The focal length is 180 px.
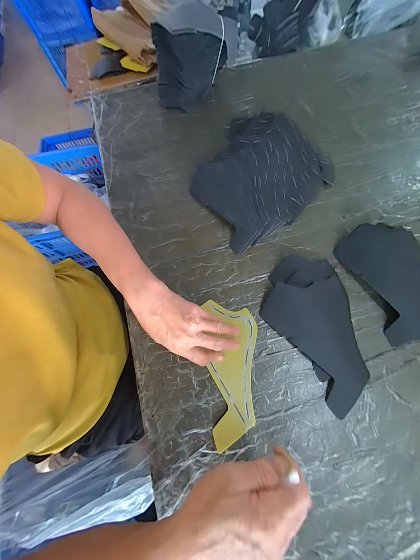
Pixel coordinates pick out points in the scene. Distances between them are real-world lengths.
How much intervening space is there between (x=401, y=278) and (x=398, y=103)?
0.49 m

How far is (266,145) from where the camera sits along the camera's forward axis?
0.36 metres

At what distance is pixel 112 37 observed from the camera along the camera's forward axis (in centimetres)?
56.1

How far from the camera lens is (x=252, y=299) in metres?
0.32

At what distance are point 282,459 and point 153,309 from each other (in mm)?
211

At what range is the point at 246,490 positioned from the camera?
165mm

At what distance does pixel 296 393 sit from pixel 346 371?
0.08 m

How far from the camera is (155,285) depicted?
0.25 meters

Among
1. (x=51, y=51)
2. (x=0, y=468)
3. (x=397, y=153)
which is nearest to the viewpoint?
(x=0, y=468)

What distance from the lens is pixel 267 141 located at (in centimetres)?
36.4

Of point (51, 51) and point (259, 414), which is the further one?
point (51, 51)

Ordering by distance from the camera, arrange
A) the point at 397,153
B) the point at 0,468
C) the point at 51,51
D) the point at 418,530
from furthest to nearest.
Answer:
the point at 51,51
the point at 397,153
the point at 418,530
the point at 0,468

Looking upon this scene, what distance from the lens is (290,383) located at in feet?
0.91

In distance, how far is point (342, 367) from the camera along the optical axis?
0.909ft

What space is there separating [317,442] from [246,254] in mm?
295

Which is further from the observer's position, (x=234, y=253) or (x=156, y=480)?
(x=234, y=253)

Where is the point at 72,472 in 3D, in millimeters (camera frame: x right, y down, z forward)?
(-336, 471, 453)

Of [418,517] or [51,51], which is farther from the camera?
[51,51]

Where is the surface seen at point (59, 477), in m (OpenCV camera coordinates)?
(-0.356, 0.466, 0.437)

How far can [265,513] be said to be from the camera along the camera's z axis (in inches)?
6.00

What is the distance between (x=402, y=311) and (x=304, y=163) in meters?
0.32

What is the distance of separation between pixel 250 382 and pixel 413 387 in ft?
0.78

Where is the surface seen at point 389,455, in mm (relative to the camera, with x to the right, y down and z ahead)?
(236, 232, 244)
